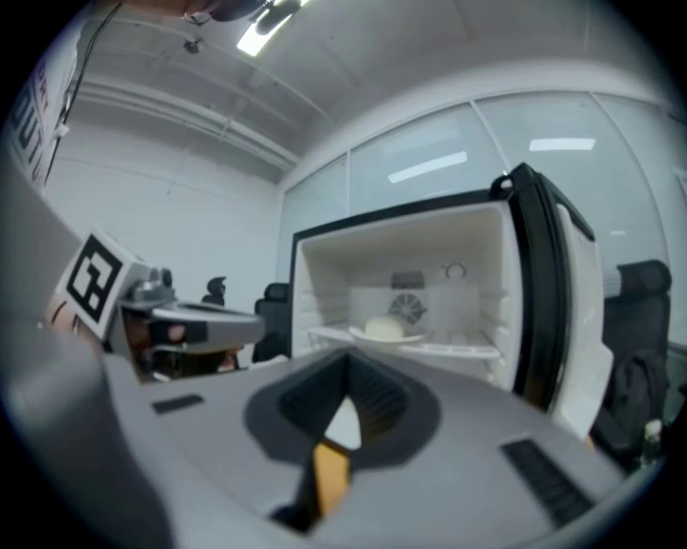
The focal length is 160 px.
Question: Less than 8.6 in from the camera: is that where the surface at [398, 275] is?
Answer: no

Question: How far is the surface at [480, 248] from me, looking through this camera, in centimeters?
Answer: ~24.8 cm

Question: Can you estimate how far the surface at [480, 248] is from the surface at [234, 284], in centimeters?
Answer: ~184.9 cm

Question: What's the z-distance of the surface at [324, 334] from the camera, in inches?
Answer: ~12.4 in

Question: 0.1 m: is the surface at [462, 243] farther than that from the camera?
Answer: yes

